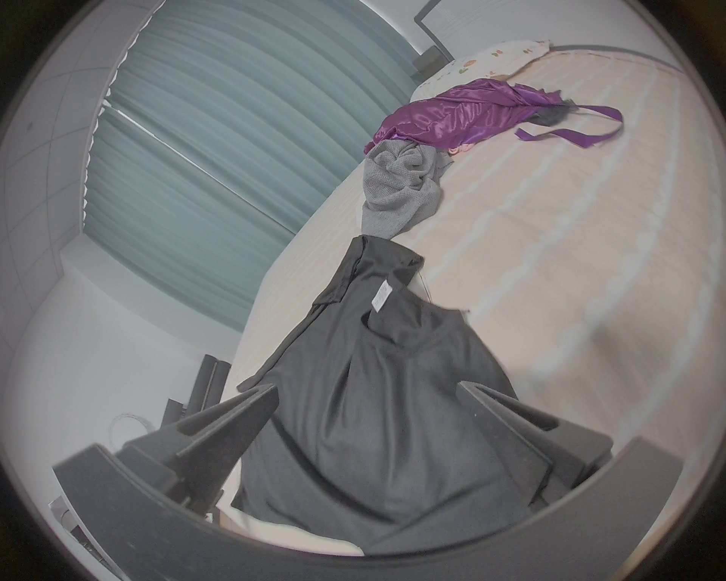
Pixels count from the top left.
Question: In this image, which is closer: point (432, 382) or point (283, 302)? Reply in plain English.
Answer: That would be point (432, 382).

Question: quick q: point (488, 260) under 0.32 metres from the cam?
Answer: Yes

Question: What's the z-distance of point (507, 385) from the camera? Reply in plain English.
Answer: About 0.116 metres from the camera.

Question: Could you estimate how far point (444, 180) is from the camera? Reply in plain English.
Answer: That's 0.312 metres.

